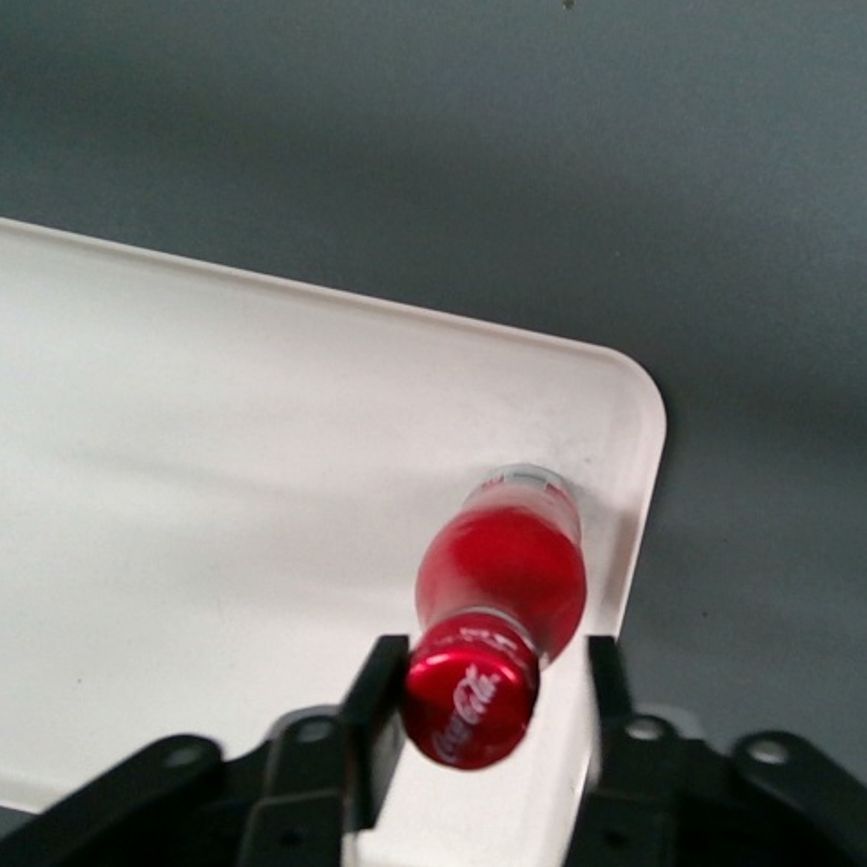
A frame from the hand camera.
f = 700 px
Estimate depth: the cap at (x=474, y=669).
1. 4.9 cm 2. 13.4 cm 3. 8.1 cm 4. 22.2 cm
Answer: 2.
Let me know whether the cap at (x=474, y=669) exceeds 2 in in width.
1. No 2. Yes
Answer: 1.
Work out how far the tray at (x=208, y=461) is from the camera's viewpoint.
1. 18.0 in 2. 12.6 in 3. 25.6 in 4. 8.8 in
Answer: 2.
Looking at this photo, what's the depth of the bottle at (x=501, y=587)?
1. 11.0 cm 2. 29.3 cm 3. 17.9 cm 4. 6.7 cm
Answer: 3.
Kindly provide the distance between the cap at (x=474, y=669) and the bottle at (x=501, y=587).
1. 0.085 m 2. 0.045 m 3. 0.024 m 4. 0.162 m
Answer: 2.
